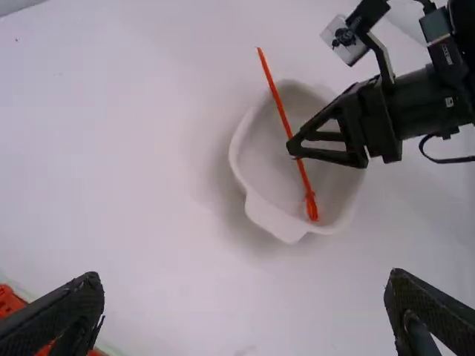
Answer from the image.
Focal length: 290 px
Query: What's the forward offset of the white bowl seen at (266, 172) from the fingertips along the tool axis?
[A] 23.0 cm [B] 45.9 cm
Result: A
Query: Measure the sideways offset of the white bowl from the jaws.
[A] 2.5 cm left [B] 2.5 cm right
Result: B
